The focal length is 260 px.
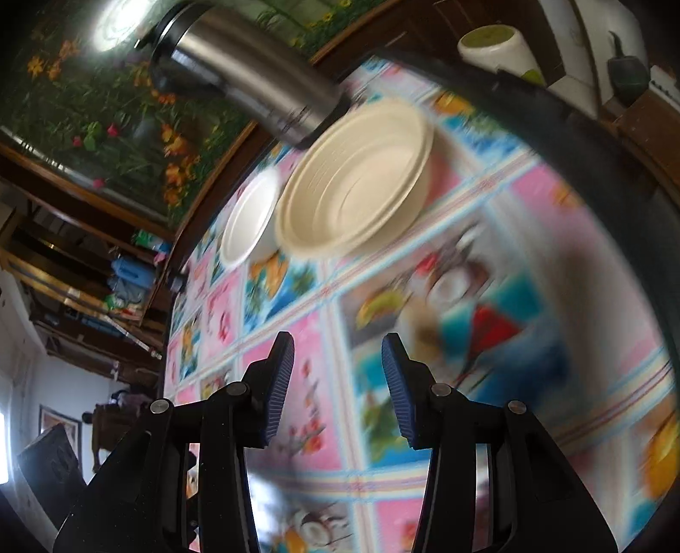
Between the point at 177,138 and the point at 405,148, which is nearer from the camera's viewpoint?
the point at 405,148

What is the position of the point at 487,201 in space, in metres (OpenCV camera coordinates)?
(0.095, -0.048, 0.146)

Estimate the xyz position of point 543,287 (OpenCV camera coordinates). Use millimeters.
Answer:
(106, 6, 108)

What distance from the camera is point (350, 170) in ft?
0.790

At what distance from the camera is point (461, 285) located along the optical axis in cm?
14.3

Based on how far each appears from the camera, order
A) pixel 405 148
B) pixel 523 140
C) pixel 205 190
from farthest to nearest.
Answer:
pixel 205 190
pixel 405 148
pixel 523 140

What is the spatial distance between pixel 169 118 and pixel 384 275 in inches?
50.67

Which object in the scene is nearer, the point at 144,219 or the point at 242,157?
the point at 242,157

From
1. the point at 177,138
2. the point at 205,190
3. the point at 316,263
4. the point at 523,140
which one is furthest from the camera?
the point at 205,190

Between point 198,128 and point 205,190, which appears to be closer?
point 198,128

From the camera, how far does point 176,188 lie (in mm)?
1174

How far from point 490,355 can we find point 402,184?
0.103 metres

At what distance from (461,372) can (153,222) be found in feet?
5.515

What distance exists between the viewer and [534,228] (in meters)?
0.119

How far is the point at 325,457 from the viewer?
15.9cm

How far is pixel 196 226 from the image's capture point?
4.356 feet

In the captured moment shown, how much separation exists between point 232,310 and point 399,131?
29.9cm

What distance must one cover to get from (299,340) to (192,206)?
1341mm

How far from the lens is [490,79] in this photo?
0.529ft

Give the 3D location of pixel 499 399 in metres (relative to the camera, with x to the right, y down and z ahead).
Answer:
(0.080, 0.061, 0.104)

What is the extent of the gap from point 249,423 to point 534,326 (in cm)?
13.2

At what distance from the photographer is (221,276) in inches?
16.56

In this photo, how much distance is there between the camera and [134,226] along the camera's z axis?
1.258 m
